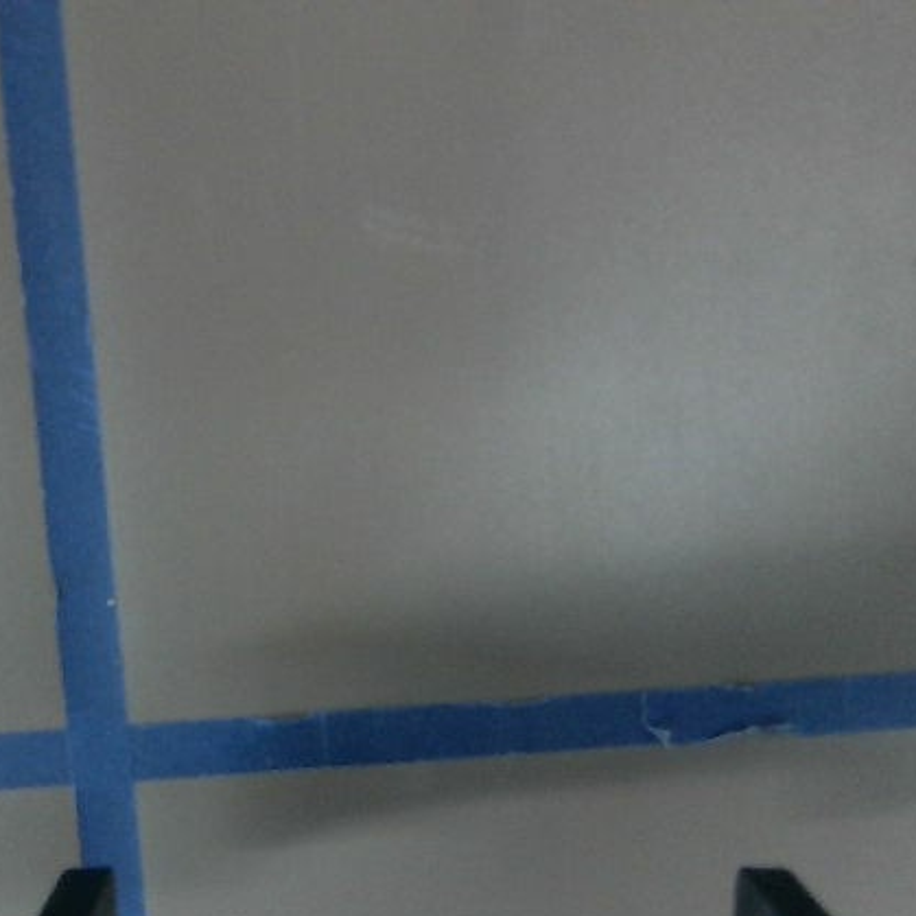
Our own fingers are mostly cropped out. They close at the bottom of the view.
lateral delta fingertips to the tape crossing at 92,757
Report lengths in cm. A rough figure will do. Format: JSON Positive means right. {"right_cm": -5}
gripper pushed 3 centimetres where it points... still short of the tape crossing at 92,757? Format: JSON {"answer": false}
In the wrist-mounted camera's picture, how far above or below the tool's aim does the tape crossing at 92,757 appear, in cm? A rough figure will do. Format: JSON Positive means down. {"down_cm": -2}
